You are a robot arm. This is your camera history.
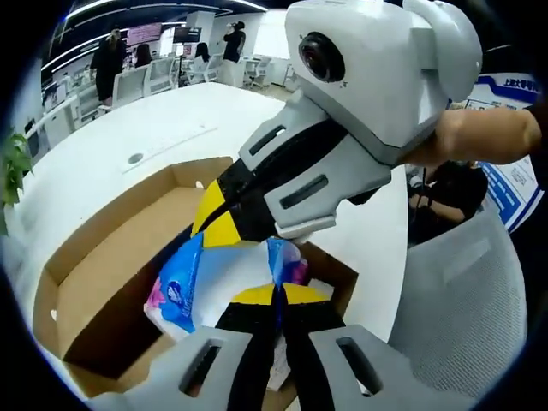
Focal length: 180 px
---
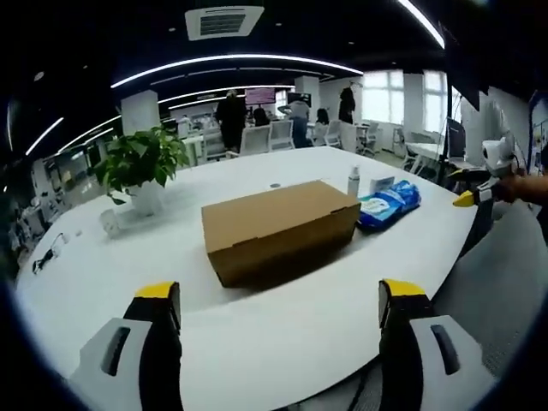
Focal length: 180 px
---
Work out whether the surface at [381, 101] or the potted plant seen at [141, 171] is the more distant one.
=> The surface at [381, 101].
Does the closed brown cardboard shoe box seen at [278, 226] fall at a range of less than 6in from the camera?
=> No.
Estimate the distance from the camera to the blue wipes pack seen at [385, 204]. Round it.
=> 17in.
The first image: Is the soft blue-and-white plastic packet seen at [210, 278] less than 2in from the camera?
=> No.
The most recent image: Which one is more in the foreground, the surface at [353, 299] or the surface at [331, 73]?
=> The surface at [353, 299].
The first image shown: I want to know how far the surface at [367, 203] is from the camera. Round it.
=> 15in.
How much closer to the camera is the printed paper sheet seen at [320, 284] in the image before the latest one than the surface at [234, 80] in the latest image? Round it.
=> 201in.
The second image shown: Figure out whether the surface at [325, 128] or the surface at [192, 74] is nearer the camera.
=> The surface at [325, 128].
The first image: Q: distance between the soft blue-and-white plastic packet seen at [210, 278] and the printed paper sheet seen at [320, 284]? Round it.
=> 4in.
